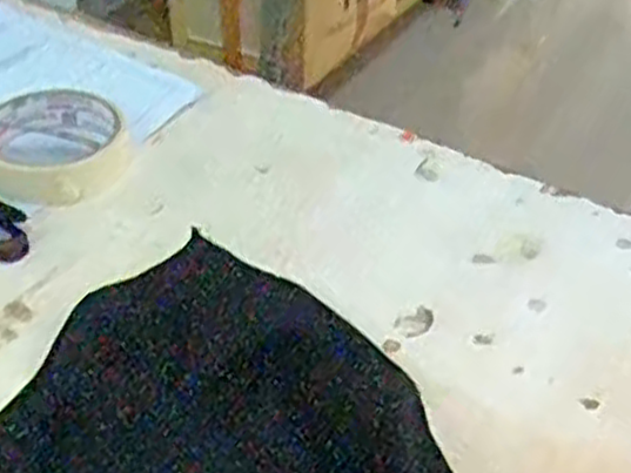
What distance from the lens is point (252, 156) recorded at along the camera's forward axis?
0.55m

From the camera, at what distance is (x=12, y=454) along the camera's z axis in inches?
14.59

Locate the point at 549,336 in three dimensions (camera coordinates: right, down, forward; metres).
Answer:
(0.117, 0.050, 0.443)

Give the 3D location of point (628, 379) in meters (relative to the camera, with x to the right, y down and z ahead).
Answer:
(0.150, 0.069, 0.427)

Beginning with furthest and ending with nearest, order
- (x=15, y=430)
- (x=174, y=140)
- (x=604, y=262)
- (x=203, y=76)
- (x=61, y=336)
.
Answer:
(x=203, y=76) → (x=174, y=140) → (x=604, y=262) → (x=61, y=336) → (x=15, y=430)

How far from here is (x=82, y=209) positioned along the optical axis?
0.50 metres

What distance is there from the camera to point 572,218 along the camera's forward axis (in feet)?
1.69

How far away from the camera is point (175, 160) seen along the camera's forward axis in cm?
54.7

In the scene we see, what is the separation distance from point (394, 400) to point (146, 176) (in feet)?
0.74

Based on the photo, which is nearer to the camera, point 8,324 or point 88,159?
point 8,324

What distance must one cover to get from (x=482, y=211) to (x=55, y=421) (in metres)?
0.27

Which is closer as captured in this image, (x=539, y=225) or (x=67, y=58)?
(x=539, y=225)

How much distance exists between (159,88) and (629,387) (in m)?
0.37

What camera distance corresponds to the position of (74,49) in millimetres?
654

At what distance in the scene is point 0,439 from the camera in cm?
37.5

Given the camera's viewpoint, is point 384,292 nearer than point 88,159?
Yes

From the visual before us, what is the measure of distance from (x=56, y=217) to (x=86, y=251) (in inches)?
1.19

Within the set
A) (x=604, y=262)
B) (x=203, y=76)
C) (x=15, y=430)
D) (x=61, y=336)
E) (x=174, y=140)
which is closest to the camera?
(x=15, y=430)

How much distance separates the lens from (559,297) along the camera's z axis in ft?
1.51

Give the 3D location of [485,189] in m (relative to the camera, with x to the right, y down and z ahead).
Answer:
(0.103, -0.028, 0.536)

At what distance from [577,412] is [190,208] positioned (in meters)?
0.24

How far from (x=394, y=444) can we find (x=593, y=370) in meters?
0.12

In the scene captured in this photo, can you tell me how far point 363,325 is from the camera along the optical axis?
0.45 m
